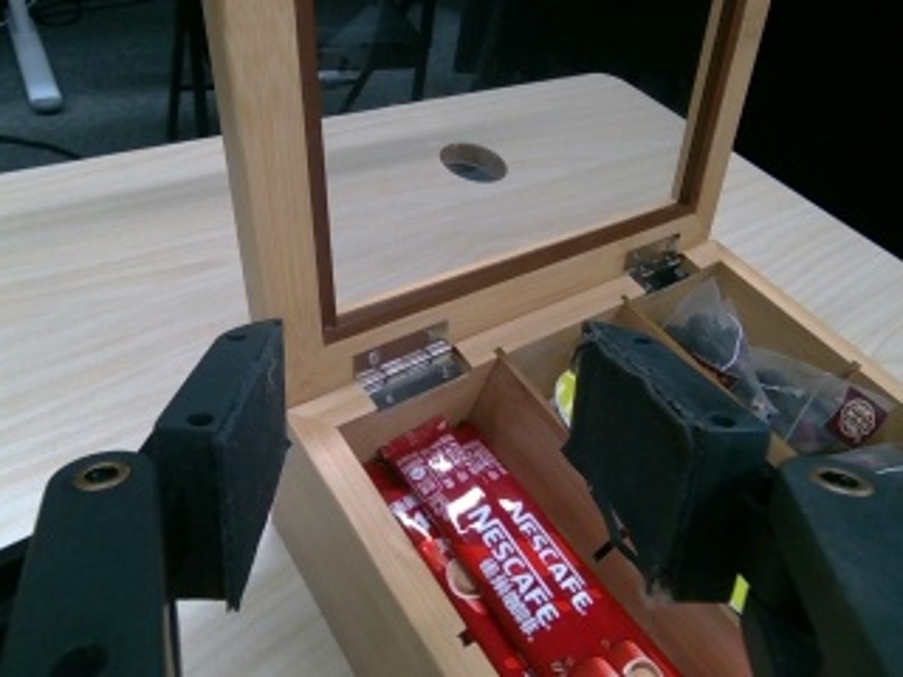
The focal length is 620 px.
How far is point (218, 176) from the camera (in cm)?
37.8
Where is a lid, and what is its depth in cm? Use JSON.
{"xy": [602, 170], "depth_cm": 24.2}
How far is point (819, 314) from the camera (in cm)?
39.2
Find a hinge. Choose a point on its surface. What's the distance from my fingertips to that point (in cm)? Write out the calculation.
Where the fingertips would meet: at (432, 379), depth ≈ 11.4 cm
Hinge: at (407, 365), depth ≈ 20.6 cm
Forward = object depth - fingertip depth = 20.6 - 11.4 = 9.2 cm
Right of the fingertips ≈ -0.1 cm
Down from the fingertips ≈ 0.1 cm
Straight-line distance = √(forward² + right² + down²) = √(9.2² + (-0.1)² + 0.1²) = 9.2 cm
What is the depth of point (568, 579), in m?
0.190
